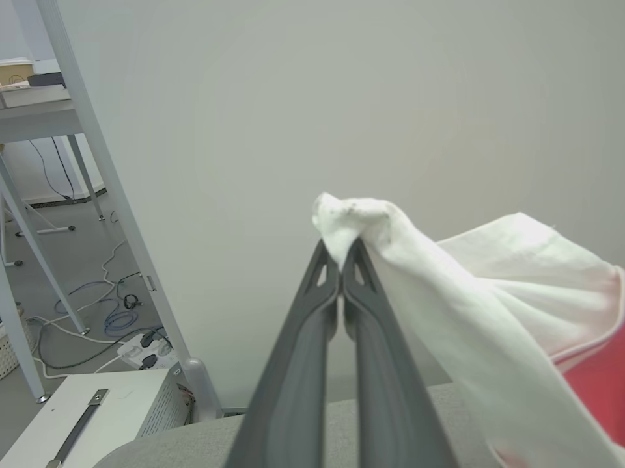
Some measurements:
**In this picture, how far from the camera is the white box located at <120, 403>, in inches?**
Looks like 27.5 inches.

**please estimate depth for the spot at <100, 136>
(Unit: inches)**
The camera is 18.4 inches from the spot at <100, 136>.

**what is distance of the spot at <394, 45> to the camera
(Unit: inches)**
I'd say 15.4 inches.

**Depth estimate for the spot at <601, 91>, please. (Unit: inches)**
It's about 15.6 inches away.

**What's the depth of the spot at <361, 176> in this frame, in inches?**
It's roughly 18.4 inches from the lens.

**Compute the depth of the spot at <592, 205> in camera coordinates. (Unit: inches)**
Approximately 18.3 inches.

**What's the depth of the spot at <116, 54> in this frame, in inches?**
I'd estimate 16.4 inches.

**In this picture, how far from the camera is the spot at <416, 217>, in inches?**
Approximately 19.4 inches.

